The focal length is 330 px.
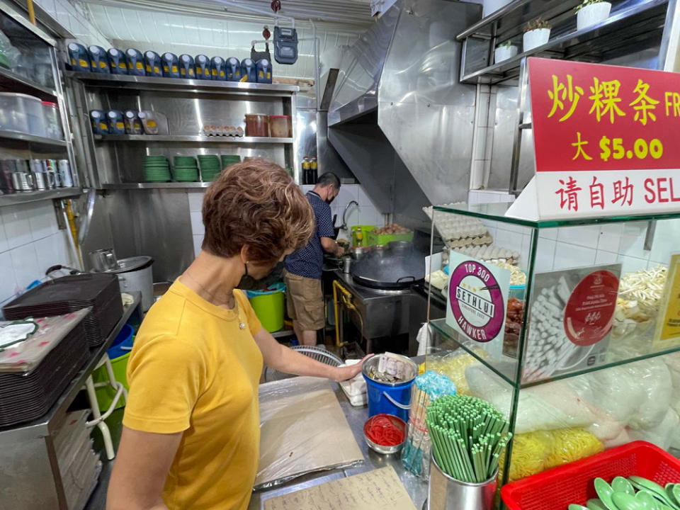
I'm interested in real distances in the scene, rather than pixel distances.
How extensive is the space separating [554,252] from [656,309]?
0.91 feet

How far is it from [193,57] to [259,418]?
3415 millimetres

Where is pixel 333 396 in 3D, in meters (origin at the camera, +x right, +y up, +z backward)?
(-0.02, -0.48, -1.10)

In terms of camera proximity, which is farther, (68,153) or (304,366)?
(68,153)

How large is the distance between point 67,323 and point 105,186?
7.31 feet

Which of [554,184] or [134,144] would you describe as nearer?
[554,184]

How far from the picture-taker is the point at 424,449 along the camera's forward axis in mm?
796

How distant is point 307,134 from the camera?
3.49 m

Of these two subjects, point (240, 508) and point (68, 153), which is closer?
point (240, 508)

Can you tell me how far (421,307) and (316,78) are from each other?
8.43 ft

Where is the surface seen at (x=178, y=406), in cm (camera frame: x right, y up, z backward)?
(-31, -29, -62)

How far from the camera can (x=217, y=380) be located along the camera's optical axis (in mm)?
724

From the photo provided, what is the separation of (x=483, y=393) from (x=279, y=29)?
9.93ft

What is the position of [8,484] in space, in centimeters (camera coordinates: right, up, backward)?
(-96, -66, -94)

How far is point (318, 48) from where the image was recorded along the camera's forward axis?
10.7ft

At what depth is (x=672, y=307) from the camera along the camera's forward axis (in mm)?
715

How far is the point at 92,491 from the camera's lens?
43.5 inches

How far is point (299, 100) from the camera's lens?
11.3ft

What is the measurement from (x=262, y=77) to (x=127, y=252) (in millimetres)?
2146

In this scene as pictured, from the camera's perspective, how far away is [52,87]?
2.06 metres

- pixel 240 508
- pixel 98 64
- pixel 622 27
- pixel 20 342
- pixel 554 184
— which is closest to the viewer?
pixel 554 184

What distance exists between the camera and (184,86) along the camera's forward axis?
2.89m

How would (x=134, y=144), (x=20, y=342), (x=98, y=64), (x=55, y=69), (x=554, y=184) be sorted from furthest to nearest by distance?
(x=134, y=144) > (x=98, y=64) > (x=55, y=69) > (x=20, y=342) > (x=554, y=184)
